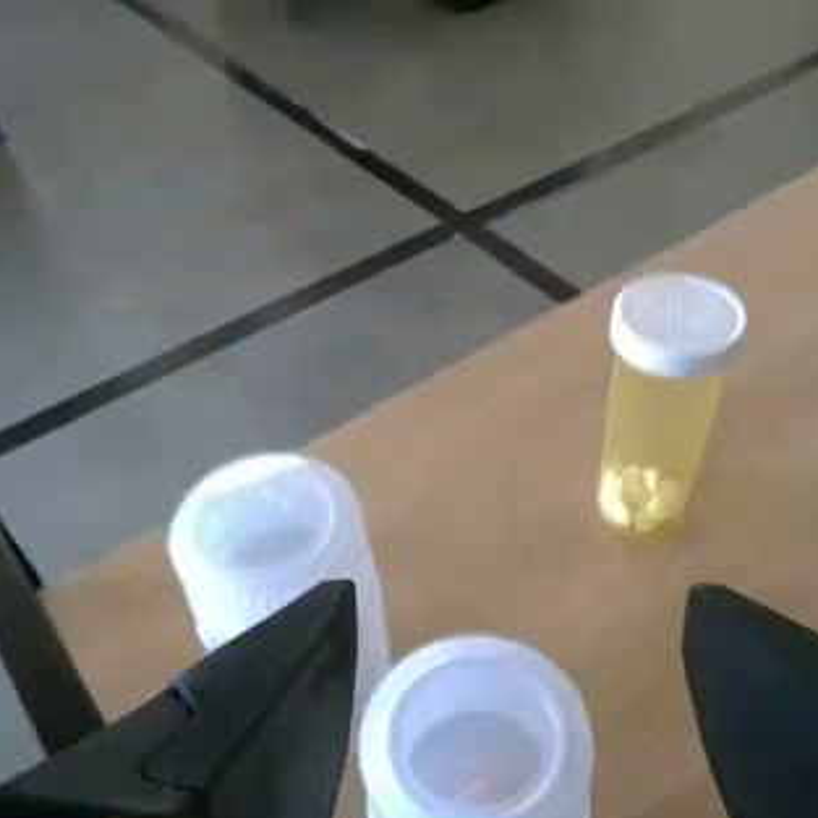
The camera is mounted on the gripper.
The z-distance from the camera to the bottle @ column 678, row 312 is 0.171m.
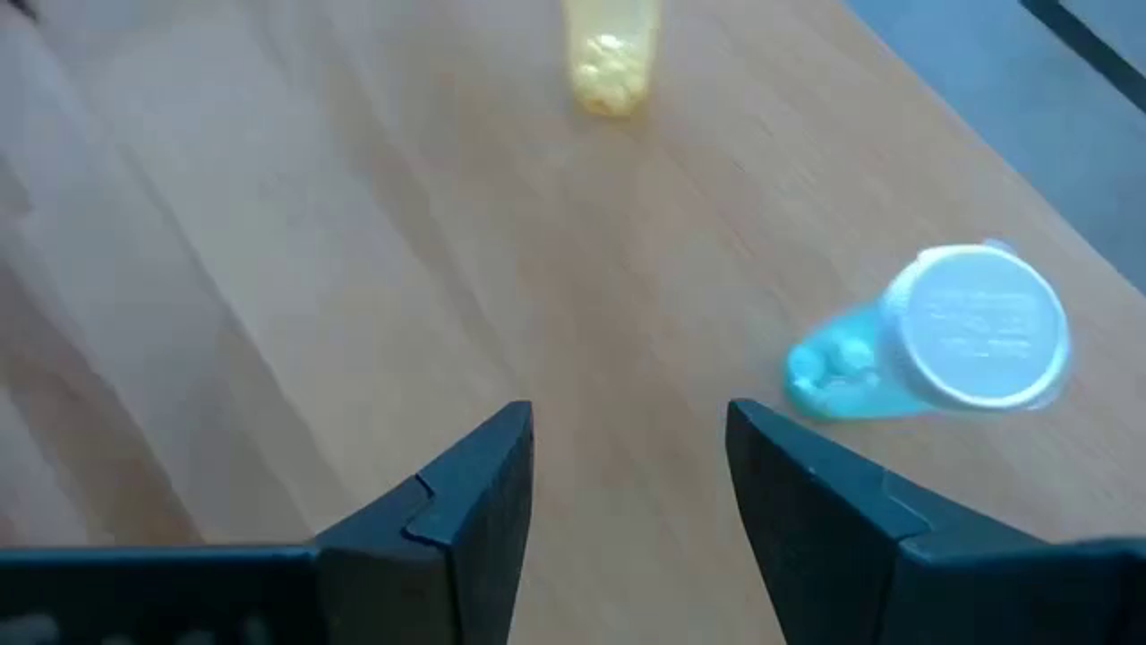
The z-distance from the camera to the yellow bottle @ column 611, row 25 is 0.157m.
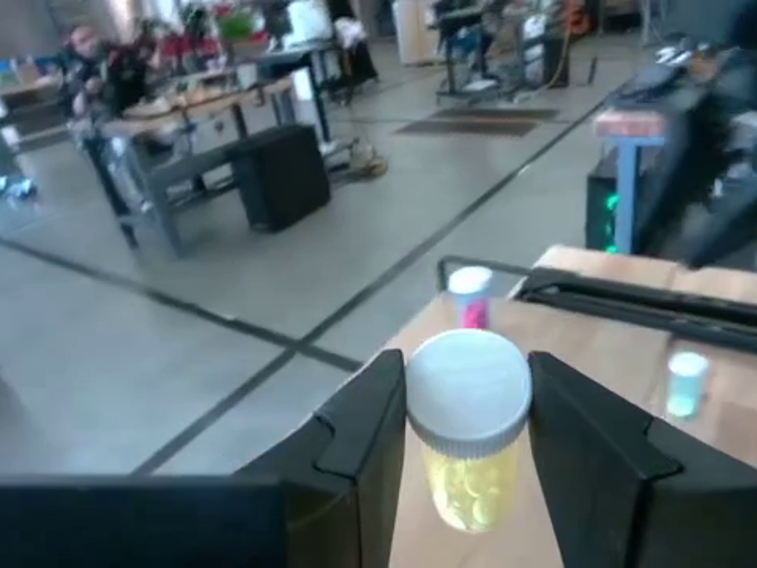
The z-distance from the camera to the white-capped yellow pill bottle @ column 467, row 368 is 0.104m.
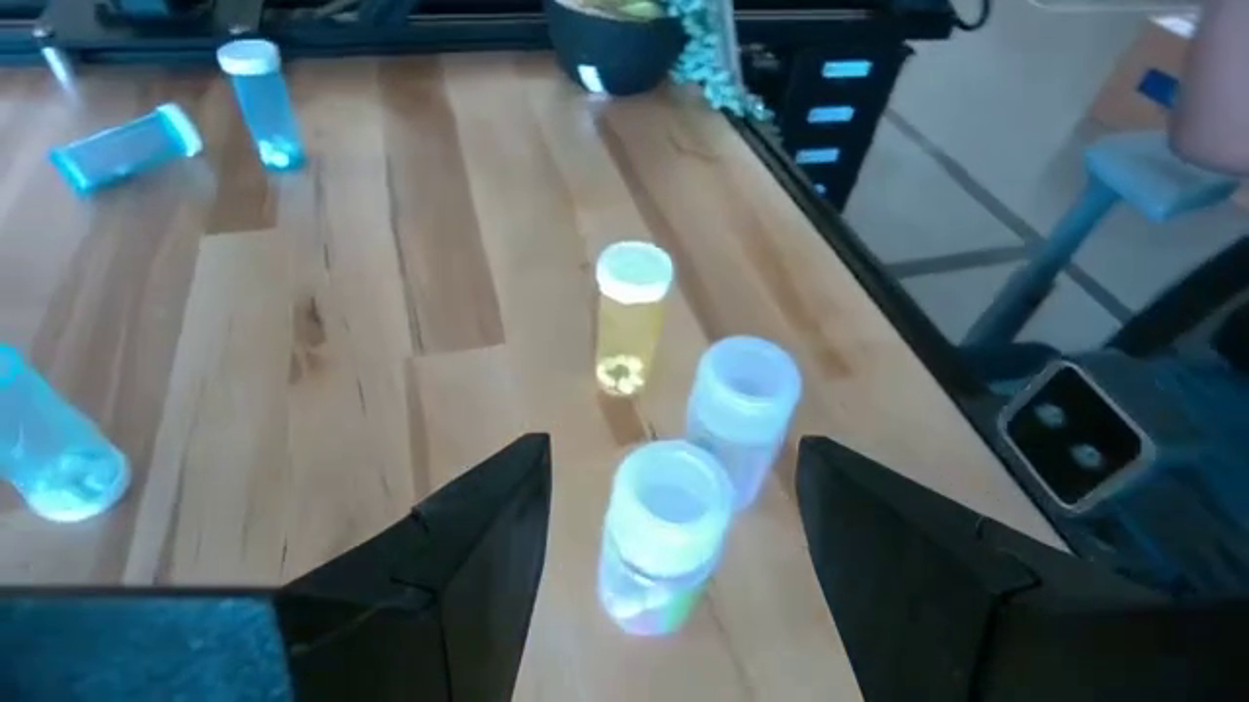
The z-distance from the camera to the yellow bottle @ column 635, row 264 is 0.224m.
